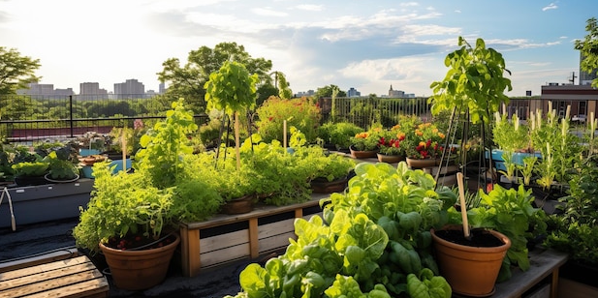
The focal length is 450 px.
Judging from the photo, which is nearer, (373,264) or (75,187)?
(373,264)

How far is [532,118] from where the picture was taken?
5720 mm

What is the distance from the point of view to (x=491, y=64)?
96.4 inches

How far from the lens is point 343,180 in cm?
449

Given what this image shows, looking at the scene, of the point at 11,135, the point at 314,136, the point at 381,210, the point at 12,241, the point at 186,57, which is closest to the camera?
the point at 381,210

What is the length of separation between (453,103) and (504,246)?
905 millimetres

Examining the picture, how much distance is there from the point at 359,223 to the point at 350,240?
0.31ft

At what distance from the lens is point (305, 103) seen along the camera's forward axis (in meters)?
8.95

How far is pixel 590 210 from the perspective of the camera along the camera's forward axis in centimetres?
285

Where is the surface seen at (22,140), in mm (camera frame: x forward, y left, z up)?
(11414, 7034, 210)

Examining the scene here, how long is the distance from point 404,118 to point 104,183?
664cm

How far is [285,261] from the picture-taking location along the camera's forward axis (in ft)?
5.42

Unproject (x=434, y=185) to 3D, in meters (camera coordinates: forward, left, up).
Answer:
(2.34, -0.71, -0.19)

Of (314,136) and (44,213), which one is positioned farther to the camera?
(314,136)

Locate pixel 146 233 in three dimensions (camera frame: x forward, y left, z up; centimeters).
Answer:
(325, 110, -61)

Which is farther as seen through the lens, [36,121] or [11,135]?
[11,135]

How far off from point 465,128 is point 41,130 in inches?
814

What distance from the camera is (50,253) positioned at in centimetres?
326

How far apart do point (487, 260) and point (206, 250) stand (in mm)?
2220

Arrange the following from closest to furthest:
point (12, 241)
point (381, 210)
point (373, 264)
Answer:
point (373, 264)
point (381, 210)
point (12, 241)

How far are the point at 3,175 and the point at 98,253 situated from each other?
2.76 metres

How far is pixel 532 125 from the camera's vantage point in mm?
5489

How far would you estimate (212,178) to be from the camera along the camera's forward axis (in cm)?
369
